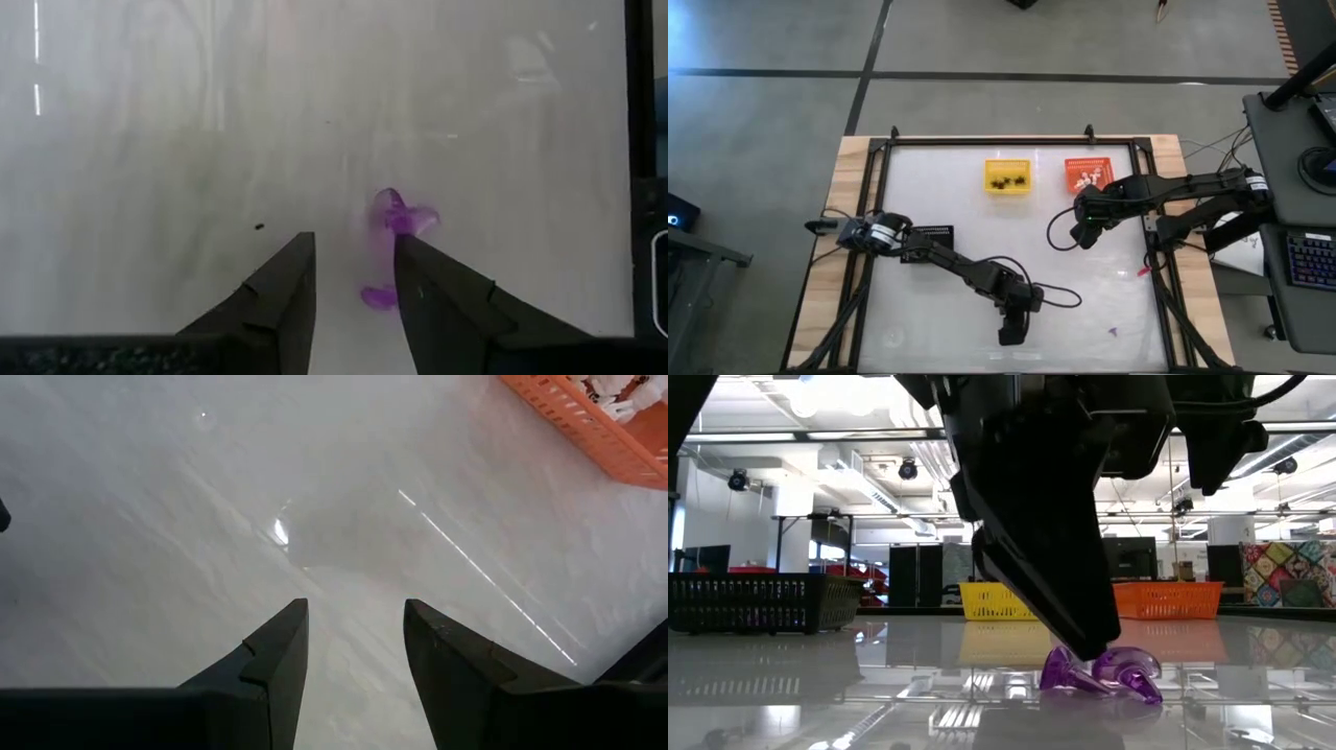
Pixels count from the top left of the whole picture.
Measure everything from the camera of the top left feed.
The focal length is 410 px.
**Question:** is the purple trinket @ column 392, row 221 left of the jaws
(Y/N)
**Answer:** N.

